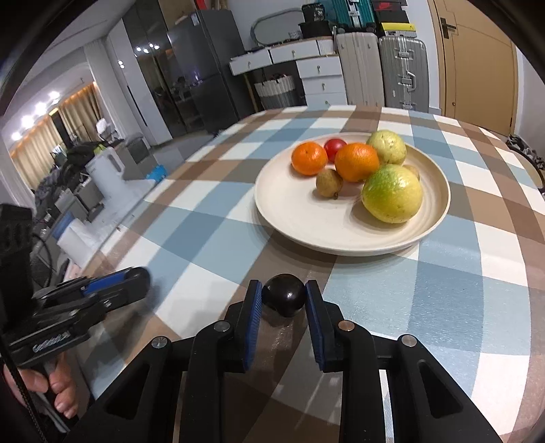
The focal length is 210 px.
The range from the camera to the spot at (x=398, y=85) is 110 cm.
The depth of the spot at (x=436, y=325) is 11 cm.
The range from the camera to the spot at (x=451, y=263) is 13 cm.
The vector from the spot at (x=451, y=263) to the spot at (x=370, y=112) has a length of 42 cm.
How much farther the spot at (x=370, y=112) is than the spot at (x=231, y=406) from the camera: 30 cm.
